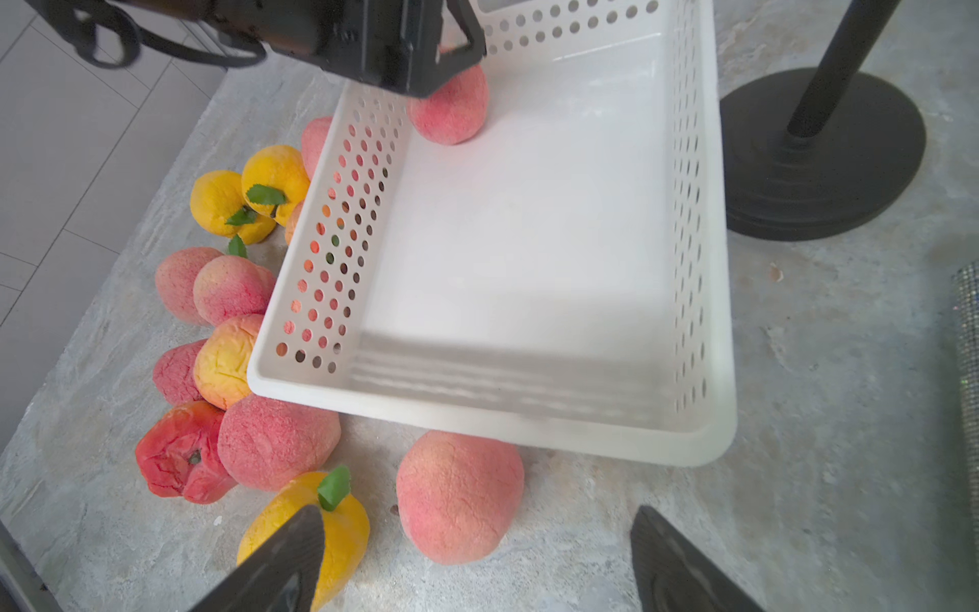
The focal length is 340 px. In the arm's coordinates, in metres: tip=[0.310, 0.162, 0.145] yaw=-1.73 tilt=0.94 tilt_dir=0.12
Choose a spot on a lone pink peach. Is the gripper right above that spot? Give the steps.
Lone pink peach: pixel (457, 498)
Spot straight below the gripper: (553, 503)
Gap right in the picture ≈ -0.038 m
Gap up in the picture ≈ 0.003 m
Picture right, in the arm's axes = (cos(yaw), sin(yaw)) = (cos(-1.73), sin(-1.73)) = (-0.159, -0.987)
Picture up, in the arm's axes = (-sin(yaw), cos(yaw)) = (0.987, -0.159)
Move = gap right · picture right + gap up · picture up = -0.038 · (-0.159, -0.987) + 0.003 · (0.987, -0.159) = (0.009, 0.037) m
Goal = tip + move = (0.310, 0.162) + (0.009, 0.037) = (0.319, 0.199) m
Length of the move = √(0.009² + 0.037²) = 0.038 m
Lined up (within 0.02 m)? 0.038 ≥ 0.02, so no
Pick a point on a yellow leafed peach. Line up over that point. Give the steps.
Yellow leafed peach: pixel (346, 534)
Spot straight below the gripper: (553, 503)
Gap right in the picture ≈ -0.121 m
Gap up in the picture ≈ -0.016 m
Picture right, in the arm's axes = (cos(yaw), sin(yaw)) = (cos(-1.73), sin(-1.73)) = (-0.159, -0.987)
Picture up, in the arm's axes = (-sin(yaw), cos(yaw)) = (0.987, -0.159)
Move = gap right · picture right + gap up · picture up = -0.121 · (-0.159, -0.987) + (-0.016) · (0.987, -0.159) = (0.003, 0.122) m
Goal = tip + move = (0.310, 0.162) + (0.003, 0.122) = (0.313, 0.284) m
Length of the move = √(0.003² + 0.122²) = 0.122 m
Lined up before the move (within 0.02 m)? 0.122 ≥ 0.02, so no
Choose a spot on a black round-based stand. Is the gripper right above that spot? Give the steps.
Black round-based stand: pixel (827, 159)
Spot straight below the gripper: (553, 503)
Gap right in the picture ≈ 0.177 m
Gap up in the picture ≈ 0.171 m
Picture right, in the arm's axes = (cos(yaw), sin(yaw)) = (cos(-1.73), sin(-1.73)) = (-0.159, -0.987)
Picture up, in the arm's axes = (-sin(yaw), cos(yaw)) = (0.987, -0.159)
Move = gap right · picture right + gap up · picture up = 0.177 · (-0.159, -0.987) + 0.171 · (0.987, -0.159) = (0.141, -0.202) m
Goal = tip + move = (0.310, 0.162) + (0.141, -0.202) = (0.451, -0.040) m
Length of the move = √(0.141² + (-0.202)²) = 0.246 m
Lined up (within 0.02 m)? 0.246 ≥ 0.02, so no
